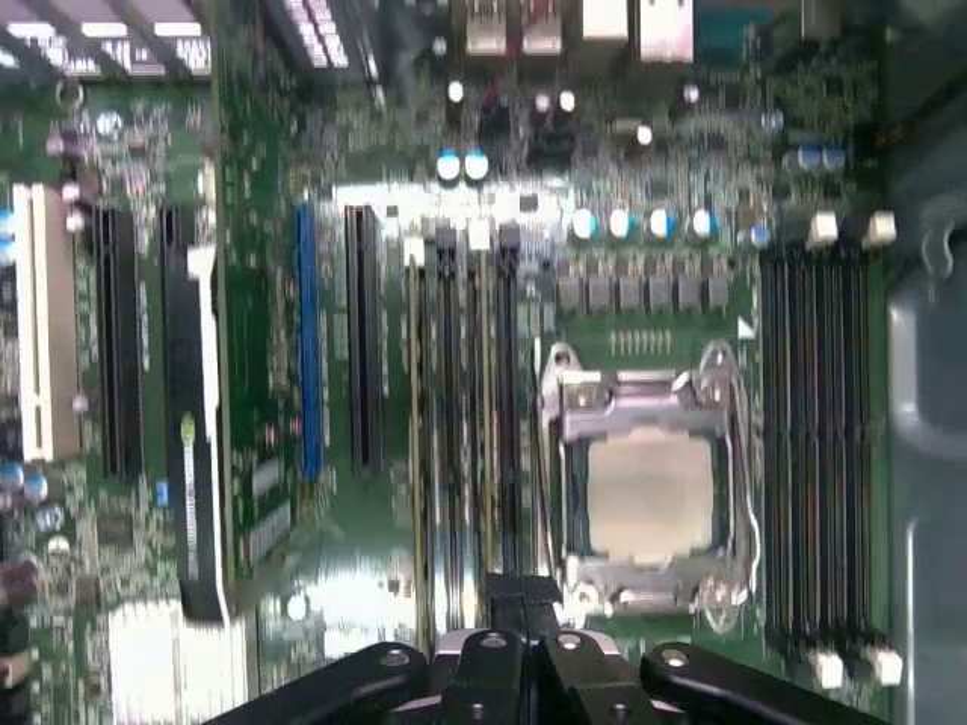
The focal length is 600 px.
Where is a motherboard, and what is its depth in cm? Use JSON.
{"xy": [522, 298], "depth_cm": 20.8}
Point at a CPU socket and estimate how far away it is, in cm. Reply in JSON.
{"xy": [650, 532], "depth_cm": 20.4}
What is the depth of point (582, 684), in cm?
9.3
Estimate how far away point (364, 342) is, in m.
0.204
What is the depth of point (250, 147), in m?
0.150
